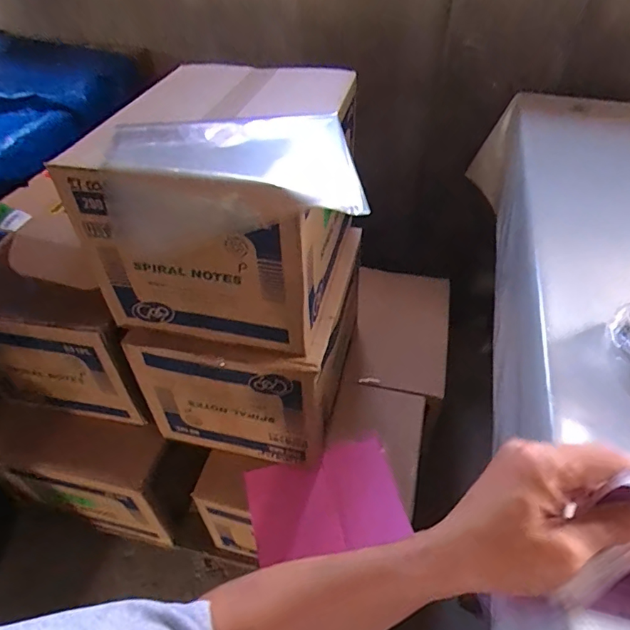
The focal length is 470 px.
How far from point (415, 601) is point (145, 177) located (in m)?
0.513

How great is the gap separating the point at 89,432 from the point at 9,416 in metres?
0.153

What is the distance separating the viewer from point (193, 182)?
21.98 inches

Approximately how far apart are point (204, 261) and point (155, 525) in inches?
25.74

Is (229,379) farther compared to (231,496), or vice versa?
(231,496)

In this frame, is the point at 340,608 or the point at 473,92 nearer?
the point at 340,608

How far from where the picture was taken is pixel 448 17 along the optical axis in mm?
1146

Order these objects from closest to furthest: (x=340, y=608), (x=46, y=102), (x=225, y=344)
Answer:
(x=340, y=608), (x=225, y=344), (x=46, y=102)

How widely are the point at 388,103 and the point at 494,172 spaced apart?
338 mm

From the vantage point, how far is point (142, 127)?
0.658 m

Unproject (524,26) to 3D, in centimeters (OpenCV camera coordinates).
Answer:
(49.5, -68.4, 111.6)

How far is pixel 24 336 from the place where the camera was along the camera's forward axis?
2.660 ft

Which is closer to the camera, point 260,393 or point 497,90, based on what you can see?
point 260,393

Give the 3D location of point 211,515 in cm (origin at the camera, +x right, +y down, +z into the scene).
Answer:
(-20.0, 38.8, 91.1)

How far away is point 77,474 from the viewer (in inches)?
36.38

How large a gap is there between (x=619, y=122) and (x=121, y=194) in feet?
3.206

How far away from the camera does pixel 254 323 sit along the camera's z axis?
2.368 feet

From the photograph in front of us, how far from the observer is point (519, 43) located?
1134 millimetres

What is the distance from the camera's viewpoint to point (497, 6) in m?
1.109

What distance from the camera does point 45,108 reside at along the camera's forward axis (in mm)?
1075

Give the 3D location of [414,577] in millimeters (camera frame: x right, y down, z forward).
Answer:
(55, 145, 260)

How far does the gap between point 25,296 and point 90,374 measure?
0.579 ft

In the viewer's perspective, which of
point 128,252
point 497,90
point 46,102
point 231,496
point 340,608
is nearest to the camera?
point 340,608
